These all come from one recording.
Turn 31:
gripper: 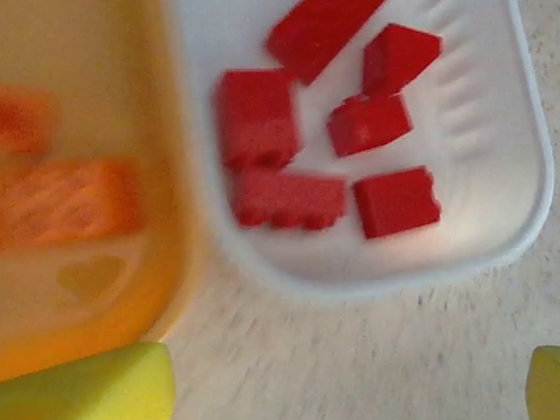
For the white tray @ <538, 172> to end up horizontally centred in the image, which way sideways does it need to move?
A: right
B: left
B
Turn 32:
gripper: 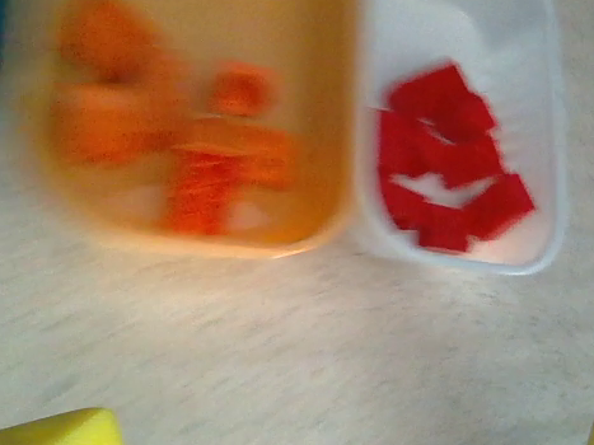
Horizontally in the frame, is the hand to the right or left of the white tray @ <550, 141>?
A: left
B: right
A
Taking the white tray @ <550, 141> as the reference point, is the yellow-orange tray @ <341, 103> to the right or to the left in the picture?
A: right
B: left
B
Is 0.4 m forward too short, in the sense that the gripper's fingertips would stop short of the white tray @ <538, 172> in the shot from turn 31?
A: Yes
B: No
B
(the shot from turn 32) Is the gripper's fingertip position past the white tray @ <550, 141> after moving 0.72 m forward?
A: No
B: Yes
B
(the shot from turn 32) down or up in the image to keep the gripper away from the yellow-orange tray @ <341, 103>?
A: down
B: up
A
